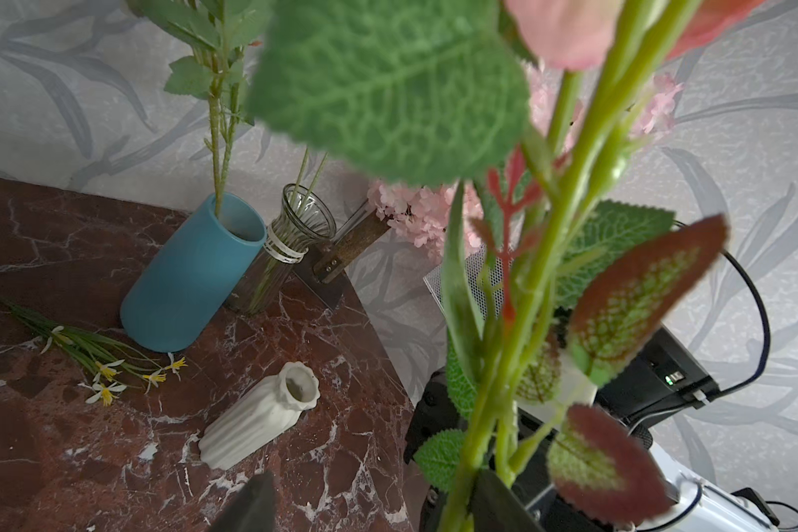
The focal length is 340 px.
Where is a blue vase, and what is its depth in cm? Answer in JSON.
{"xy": [180, 291], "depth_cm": 38.8}
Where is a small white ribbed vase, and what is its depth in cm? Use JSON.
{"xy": [263, 414], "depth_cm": 35.7}
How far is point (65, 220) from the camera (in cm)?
45.7
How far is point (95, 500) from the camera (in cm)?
33.3
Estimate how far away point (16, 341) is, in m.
0.355
